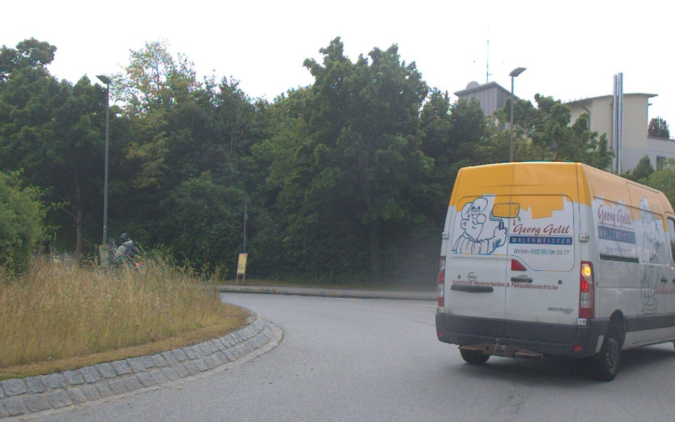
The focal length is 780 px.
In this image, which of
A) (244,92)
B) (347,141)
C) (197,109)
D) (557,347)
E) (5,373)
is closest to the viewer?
(5,373)

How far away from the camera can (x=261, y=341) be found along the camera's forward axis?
36.3 ft

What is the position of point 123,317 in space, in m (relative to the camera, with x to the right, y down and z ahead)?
(-2.68, 1.28, 9.79)

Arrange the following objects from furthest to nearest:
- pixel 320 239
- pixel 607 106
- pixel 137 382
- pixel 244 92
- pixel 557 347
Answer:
pixel 607 106 → pixel 244 92 → pixel 320 239 → pixel 557 347 → pixel 137 382

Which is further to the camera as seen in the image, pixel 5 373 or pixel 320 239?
pixel 320 239

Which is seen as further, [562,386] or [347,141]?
[347,141]

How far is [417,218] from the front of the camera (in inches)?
1237

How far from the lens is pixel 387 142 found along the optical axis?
29.5 meters

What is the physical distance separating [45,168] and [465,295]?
91.3 feet

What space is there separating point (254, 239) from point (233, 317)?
20.9 m

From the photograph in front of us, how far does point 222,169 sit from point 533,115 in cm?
1412

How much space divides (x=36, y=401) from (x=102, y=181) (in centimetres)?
3124

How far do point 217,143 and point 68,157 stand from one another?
22.6 ft

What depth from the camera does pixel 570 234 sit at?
8.57 metres

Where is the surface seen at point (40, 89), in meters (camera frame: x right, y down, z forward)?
(-13.89, -5.41, 36.62)

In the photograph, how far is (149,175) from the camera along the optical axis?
3740 cm

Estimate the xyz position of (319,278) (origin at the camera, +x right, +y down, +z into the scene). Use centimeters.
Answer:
(-74, 265, 3207)

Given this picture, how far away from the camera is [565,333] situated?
8.46 m

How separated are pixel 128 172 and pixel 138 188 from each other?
0.92 metres

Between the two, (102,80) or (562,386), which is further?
(102,80)

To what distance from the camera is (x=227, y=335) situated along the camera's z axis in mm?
10072

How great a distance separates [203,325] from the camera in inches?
422

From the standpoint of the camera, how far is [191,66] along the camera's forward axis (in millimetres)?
40494
